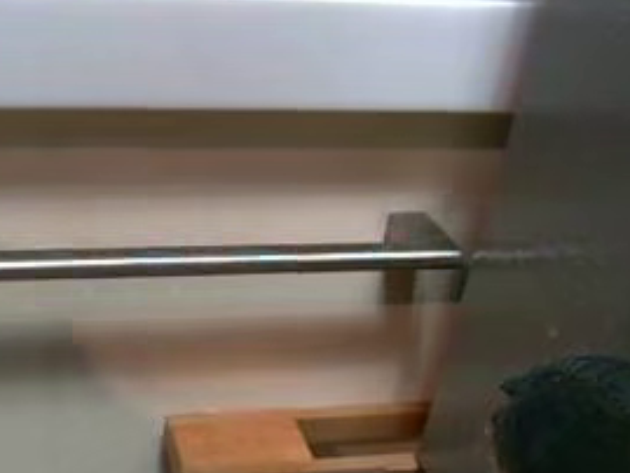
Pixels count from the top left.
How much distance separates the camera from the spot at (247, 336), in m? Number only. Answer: 0.361
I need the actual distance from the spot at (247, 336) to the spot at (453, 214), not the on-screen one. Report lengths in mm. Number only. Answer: 88
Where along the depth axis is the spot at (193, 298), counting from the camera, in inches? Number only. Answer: 13.5
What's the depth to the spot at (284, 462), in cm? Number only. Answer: 35.7
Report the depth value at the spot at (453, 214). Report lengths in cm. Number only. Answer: 36.5
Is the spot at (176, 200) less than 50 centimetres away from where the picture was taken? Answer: Yep.
